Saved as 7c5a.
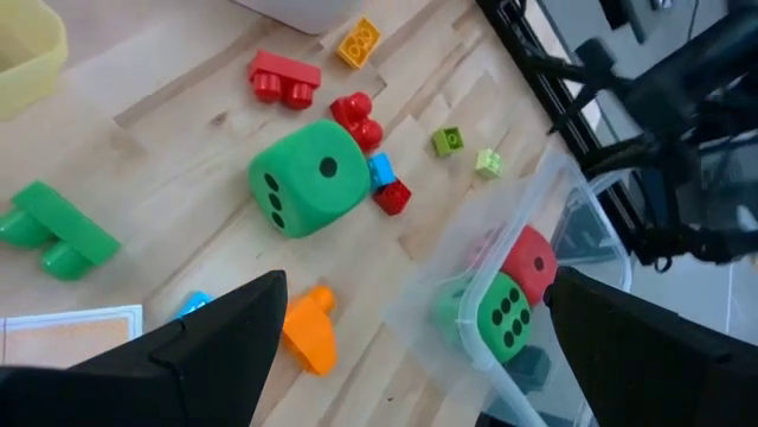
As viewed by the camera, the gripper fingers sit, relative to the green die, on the left.
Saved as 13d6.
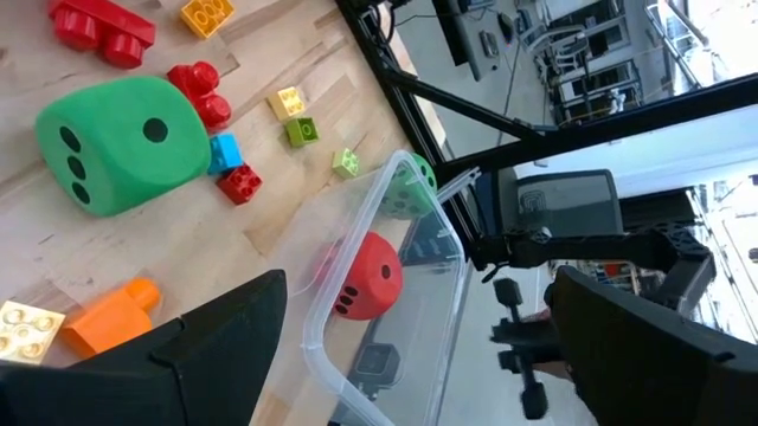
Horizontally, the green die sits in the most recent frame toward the left.
